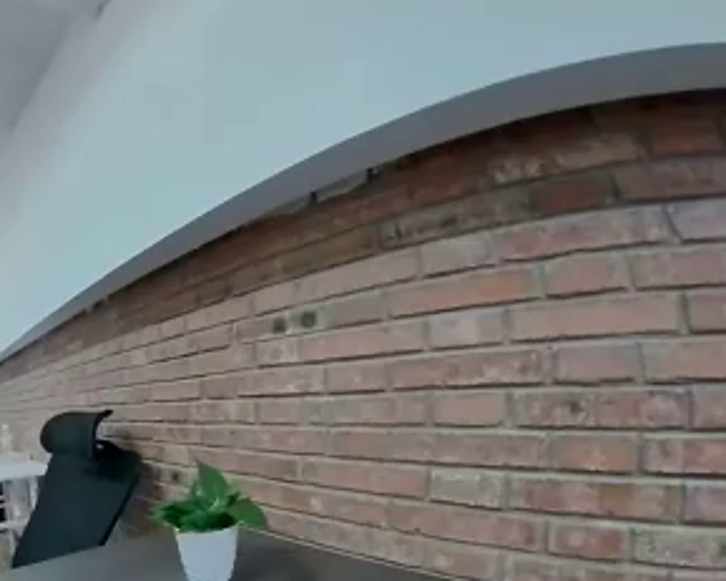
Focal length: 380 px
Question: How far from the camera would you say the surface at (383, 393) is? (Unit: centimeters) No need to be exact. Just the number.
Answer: 62

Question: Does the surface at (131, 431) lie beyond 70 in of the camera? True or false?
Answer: false

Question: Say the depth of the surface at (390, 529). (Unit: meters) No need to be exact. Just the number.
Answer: 0.55

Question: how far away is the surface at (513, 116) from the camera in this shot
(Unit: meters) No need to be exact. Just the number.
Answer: 0.56

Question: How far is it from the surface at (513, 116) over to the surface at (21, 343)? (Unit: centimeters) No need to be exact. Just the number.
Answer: 213

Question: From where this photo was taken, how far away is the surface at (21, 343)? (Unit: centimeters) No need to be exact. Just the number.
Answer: 140

